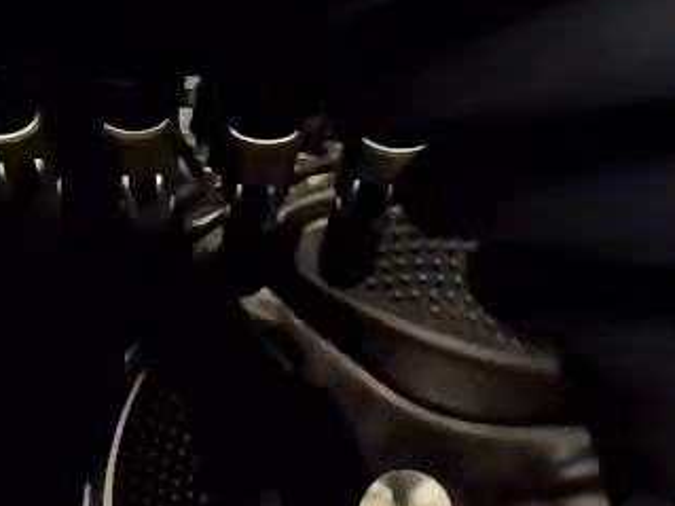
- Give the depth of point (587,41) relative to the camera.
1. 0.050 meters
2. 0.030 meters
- 1
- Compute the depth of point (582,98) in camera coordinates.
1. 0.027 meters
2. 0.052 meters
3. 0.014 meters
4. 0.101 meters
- 2
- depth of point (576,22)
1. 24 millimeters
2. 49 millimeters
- 2
